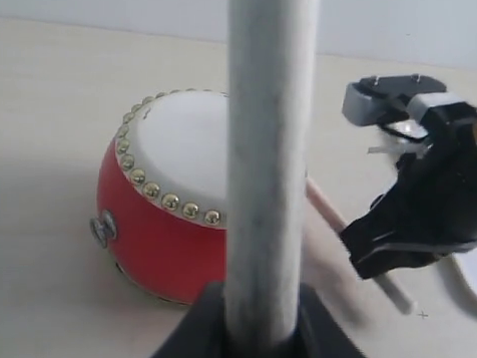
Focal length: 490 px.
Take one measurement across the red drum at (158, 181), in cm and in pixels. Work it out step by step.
Real size ≈ 13.4 cm
Edges: (157, 294), (160, 93)
Size in pixels = √((160 − 157)² + (294 − 93)²) = 201 px
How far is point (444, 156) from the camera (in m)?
0.298
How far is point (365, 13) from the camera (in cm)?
64.9
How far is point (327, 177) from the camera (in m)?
0.497
